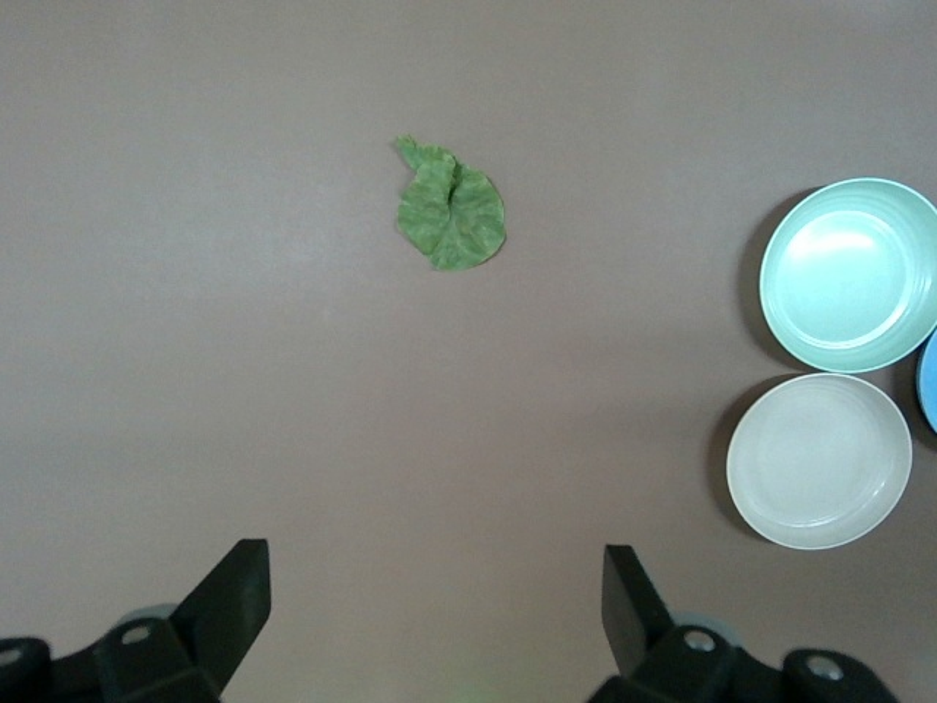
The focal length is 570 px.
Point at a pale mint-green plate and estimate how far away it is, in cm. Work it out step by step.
Pixel: (851, 257)
Opposite edges: (848, 180), (848, 372)
Apparent span = 372 - 180 = 192 px
True span: about 19.7 cm
Depth = focal length * true span / apparent span = 570 * 19.7 / 192 = 58.5 cm
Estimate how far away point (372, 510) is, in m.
0.645
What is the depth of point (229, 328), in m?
0.617
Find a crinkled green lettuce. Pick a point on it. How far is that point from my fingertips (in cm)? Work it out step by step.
Where the fingertips would meet: pixel (437, 572), depth: about 16.4 cm
Crinkled green lettuce: pixel (450, 213), depth: about 58.9 cm
Ahead = object depth - fingertip depth = 58.9 - 16.4 = 42.5 cm
Right of the fingertips: about -1.3 cm
Down from the fingertips: about -21.2 cm
Straight-line distance = sqrt(ahead^2 + right^2 + down^2) = sqrt(42.5^2 + (-1.3)^2 + (-21.2)^2) = 47.5 cm
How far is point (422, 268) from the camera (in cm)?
60.5
